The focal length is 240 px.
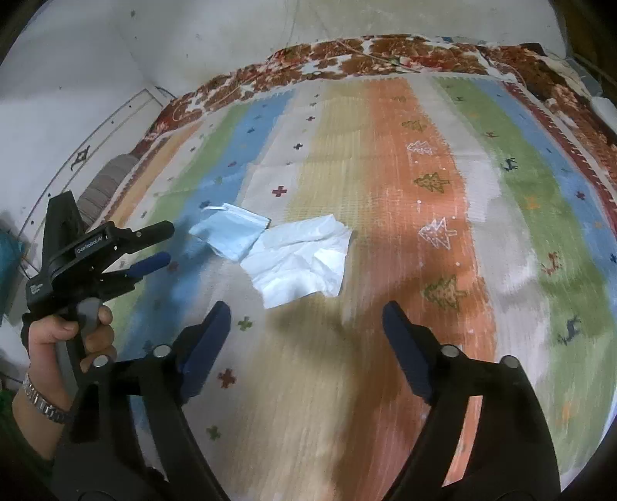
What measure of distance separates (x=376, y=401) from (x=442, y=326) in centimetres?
7.9

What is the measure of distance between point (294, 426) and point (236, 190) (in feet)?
1.049

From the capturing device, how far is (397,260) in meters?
0.209

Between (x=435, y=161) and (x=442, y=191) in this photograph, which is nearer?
(x=442, y=191)

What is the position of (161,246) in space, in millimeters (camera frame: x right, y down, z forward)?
(-233, 5, 332)

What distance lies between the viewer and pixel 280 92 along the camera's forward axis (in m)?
0.593

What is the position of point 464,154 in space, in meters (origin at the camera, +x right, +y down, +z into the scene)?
(0.217, -0.122, 0.255)

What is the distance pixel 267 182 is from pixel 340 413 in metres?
0.297

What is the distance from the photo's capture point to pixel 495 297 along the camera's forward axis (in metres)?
0.157

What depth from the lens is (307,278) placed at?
0.677 ft

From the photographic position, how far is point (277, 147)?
0.387 meters

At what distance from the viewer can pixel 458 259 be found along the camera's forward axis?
7.53 inches

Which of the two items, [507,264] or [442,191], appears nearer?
[507,264]

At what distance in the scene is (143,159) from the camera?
717 millimetres

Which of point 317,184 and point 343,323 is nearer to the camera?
point 343,323

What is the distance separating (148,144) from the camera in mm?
813

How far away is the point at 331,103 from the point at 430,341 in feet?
1.640

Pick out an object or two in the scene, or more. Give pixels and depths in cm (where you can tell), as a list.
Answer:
- grey bolster (104, 185)
- red-brown flowered blanket (386, 54): 56.2 cm
- crumpled white tissue (305, 262): 21.1 cm
- crumpled light blue face mask (231, 233): 26.5 cm
- striped rug (424, 193): 23.7 cm
